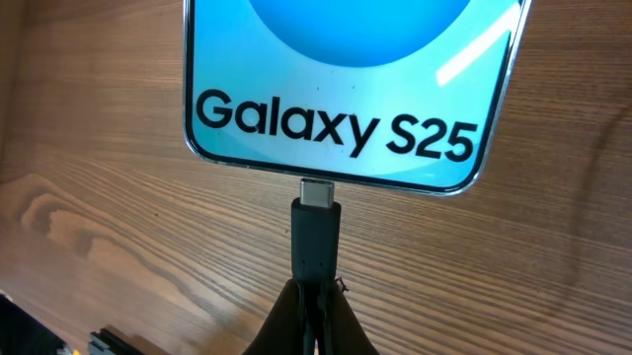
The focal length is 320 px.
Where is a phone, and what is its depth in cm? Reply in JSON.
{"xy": [346, 90], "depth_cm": 6.7}
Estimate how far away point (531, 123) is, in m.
0.246
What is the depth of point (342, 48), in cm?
6.5
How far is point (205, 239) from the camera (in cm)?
38.1
